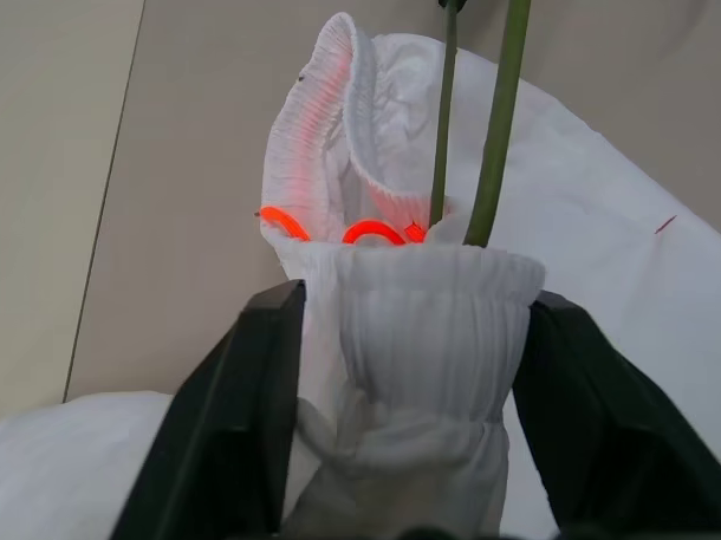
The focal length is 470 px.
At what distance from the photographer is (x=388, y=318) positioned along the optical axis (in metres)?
0.07

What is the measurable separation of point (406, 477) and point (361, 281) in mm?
32

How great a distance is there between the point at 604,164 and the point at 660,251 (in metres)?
0.05

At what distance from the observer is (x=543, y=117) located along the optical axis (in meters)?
0.25

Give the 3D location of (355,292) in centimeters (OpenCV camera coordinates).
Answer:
(-0.1, 0.4, 7.5)

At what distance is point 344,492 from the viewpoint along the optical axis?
0.244 feet

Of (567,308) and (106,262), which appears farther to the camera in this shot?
(106,262)

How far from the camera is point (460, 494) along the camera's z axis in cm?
7.3

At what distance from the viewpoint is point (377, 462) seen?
7.2cm

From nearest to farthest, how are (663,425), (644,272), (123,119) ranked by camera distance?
(663,425) < (644,272) < (123,119)

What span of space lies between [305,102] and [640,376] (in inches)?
6.94

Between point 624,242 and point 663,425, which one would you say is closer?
point 663,425

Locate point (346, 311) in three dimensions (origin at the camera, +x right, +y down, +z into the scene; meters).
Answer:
(-0.002, 0.007, 0.076)

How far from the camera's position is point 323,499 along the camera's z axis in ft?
0.25

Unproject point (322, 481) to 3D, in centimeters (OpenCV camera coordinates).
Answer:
(-0.6, 3.5, 7.5)

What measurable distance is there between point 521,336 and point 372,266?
2.7 cm

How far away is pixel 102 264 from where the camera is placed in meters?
0.27

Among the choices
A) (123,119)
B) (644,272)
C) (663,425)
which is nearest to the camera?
(663,425)

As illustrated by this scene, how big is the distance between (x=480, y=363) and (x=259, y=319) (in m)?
0.04

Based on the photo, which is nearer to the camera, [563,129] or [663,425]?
[663,425]

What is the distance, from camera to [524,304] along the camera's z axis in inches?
3.01

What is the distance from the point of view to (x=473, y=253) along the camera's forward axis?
72 mm
